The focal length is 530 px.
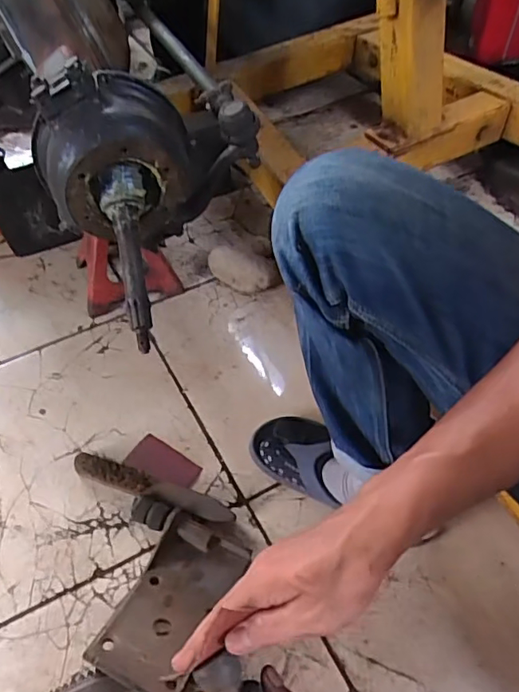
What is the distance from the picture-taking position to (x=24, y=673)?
0.581 metres

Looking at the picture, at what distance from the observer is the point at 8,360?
858 millimetres

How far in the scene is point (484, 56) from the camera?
1238 millimetres

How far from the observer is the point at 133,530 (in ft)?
2.247

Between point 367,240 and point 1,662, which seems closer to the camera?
point 367,240

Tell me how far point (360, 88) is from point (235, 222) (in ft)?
1.679

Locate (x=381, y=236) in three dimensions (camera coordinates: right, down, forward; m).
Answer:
(0.085, -0.077, 0.379)

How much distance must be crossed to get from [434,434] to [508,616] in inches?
15.82

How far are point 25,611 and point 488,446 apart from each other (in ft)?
1.877

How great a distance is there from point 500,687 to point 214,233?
832 millimetres

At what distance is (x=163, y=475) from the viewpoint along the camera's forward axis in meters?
0.720

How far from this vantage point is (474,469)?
34.5 centimetres

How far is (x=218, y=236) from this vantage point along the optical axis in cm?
105.2

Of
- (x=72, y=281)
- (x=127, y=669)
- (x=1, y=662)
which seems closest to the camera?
(x=127, y=669)

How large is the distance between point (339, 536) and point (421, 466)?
0.227ft

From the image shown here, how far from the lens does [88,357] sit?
86.3 cm

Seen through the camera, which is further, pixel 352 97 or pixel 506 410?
pixel 352 97

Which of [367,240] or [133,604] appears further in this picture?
[133,604]

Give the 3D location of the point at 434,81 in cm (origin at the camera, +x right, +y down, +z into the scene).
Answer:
(31.6, -48.0, 98.9)

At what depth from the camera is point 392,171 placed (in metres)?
0.386

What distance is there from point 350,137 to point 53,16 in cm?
71.8

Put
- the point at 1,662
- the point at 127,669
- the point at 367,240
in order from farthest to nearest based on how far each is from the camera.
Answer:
the point at 1,662, the point at 127,669, the point at 367,240

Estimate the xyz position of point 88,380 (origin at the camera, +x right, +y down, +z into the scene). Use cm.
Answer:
(-27.7, 5.6, 83.8)
